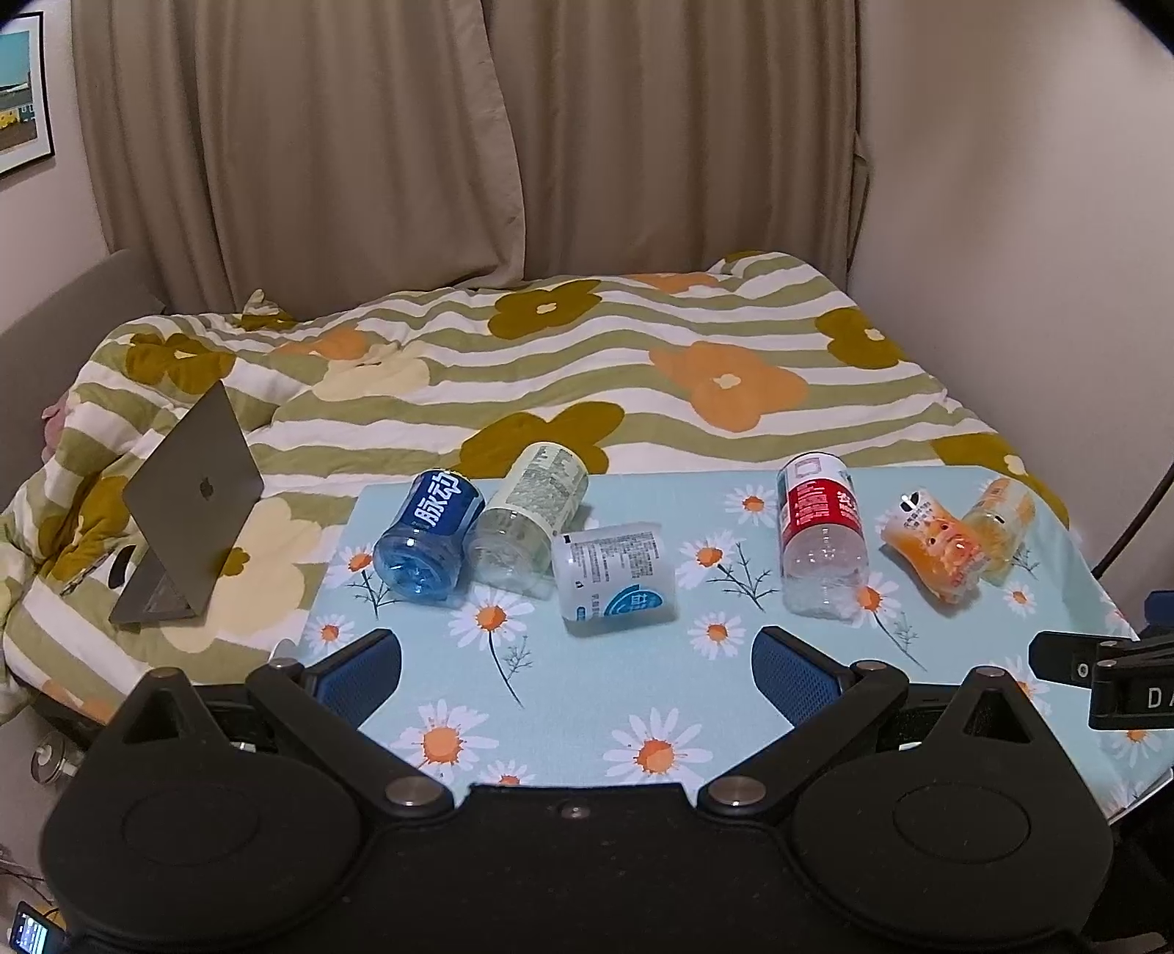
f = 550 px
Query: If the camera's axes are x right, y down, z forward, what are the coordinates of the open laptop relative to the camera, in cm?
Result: (-52.2, -0.4, 60.7)
